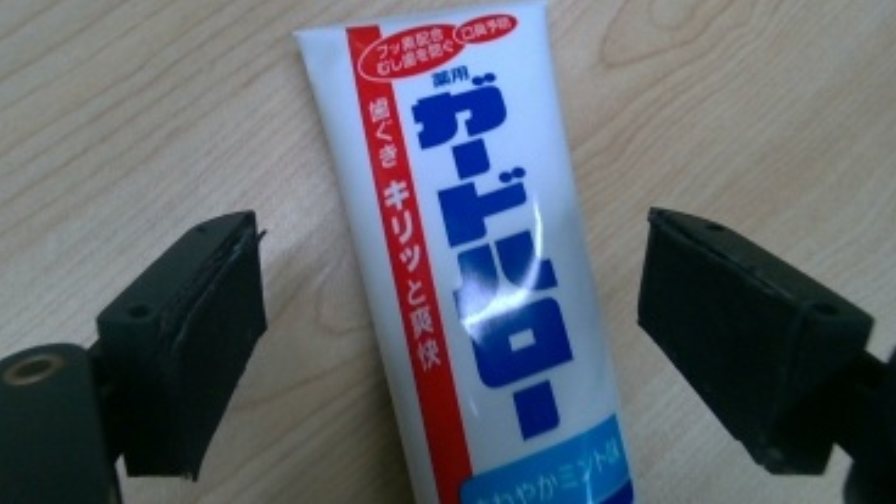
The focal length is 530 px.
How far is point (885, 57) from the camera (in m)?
0.147
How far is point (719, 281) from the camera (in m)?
0.076
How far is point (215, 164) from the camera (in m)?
0.125
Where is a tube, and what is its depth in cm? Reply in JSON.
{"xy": [434, 81], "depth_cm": 11.3}
